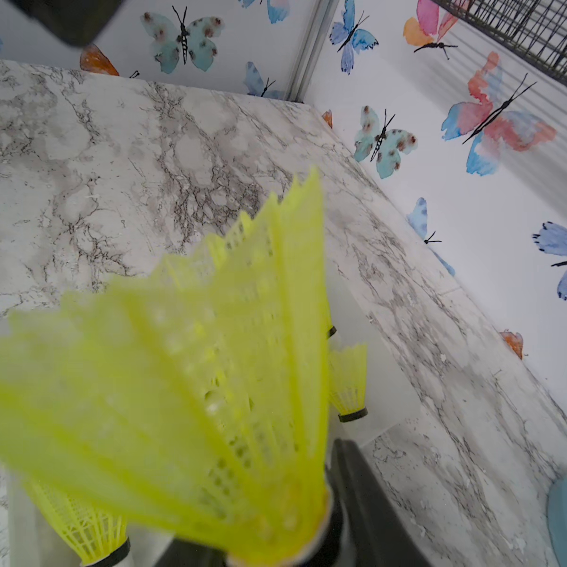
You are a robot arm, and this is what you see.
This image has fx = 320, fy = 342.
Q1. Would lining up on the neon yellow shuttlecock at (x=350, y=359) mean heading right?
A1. Yes.

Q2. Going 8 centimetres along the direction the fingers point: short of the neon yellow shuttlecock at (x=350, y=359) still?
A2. Yes.

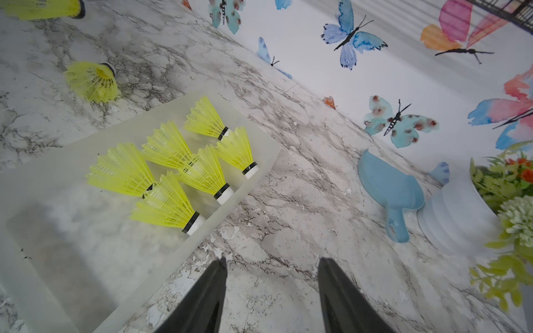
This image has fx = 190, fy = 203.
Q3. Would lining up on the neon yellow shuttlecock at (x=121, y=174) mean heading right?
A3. No.

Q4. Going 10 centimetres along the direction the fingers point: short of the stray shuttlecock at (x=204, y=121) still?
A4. Yes.

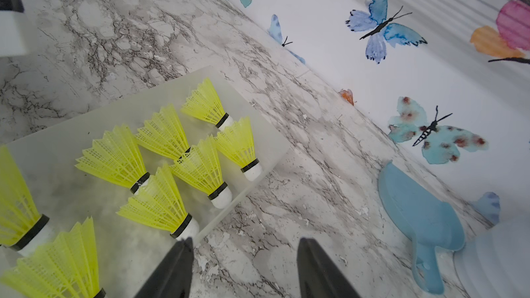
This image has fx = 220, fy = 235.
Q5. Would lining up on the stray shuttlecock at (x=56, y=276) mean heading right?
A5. No.

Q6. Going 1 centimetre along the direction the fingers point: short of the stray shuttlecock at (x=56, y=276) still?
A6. Yes.

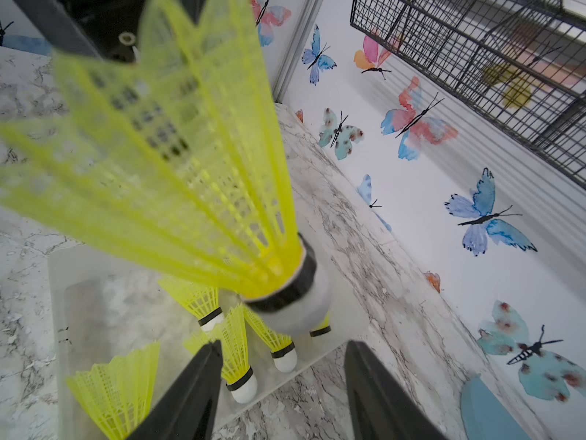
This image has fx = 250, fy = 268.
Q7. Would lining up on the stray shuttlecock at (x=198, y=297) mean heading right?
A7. No.

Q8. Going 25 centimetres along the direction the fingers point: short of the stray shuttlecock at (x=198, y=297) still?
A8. No.

